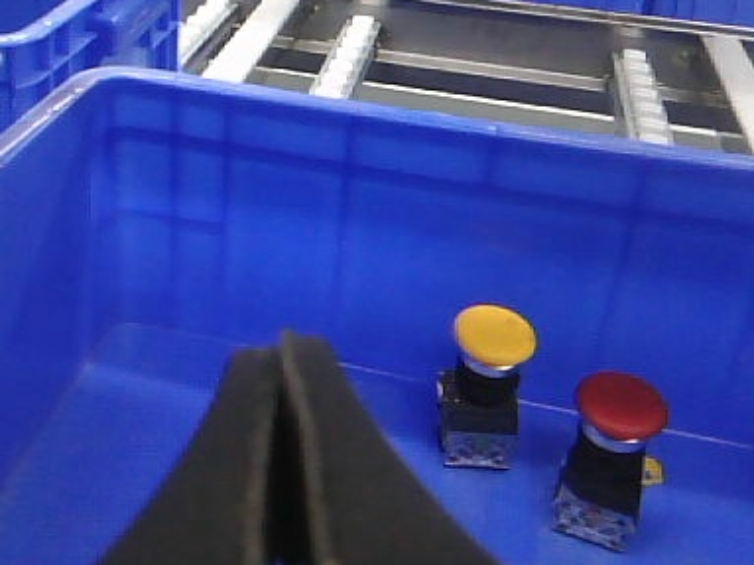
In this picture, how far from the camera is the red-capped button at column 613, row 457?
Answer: About 393 millimetres
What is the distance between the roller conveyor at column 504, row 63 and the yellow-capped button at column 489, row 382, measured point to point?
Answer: About 601 millimetres
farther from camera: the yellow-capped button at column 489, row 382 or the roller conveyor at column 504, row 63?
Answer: The roller conveyor
